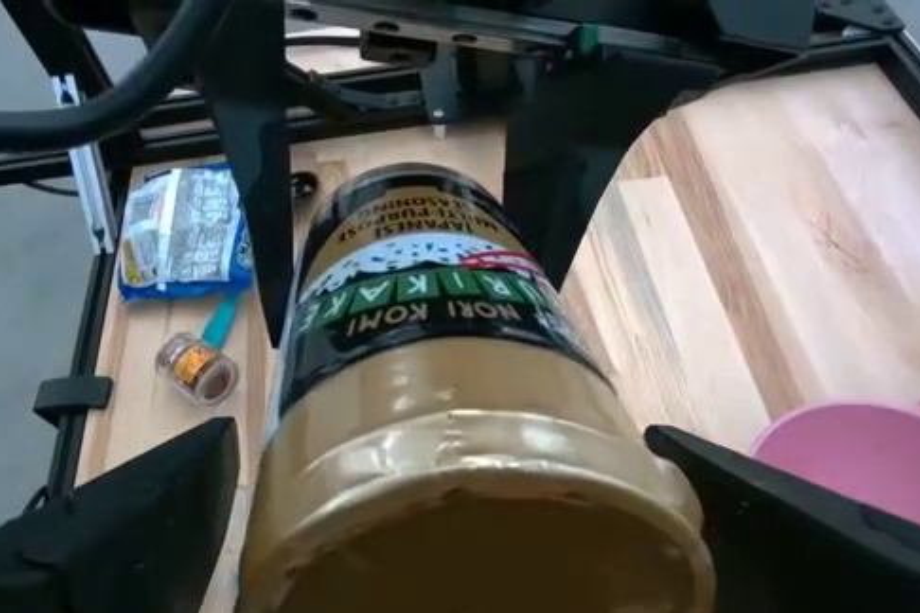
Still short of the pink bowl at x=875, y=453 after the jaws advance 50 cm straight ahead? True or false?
false

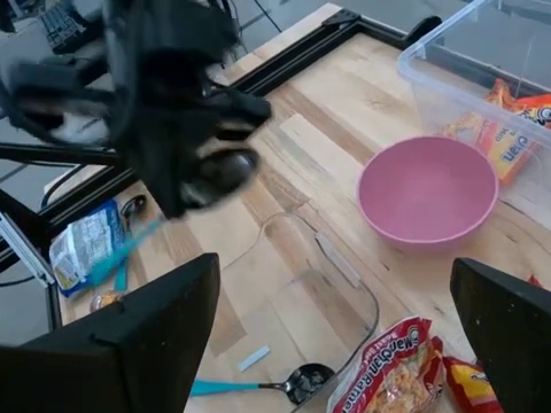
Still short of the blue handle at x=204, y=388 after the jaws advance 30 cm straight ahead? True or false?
false

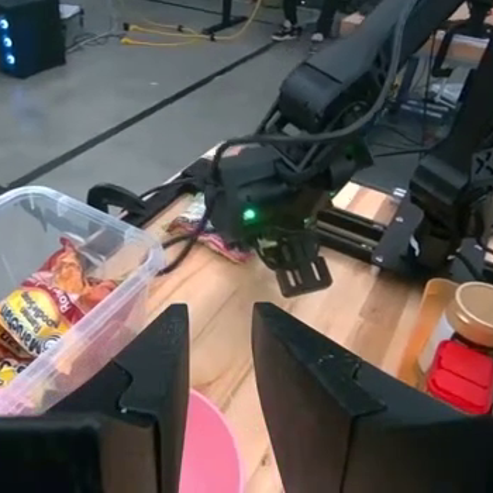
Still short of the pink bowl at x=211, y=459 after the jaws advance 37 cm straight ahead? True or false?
false

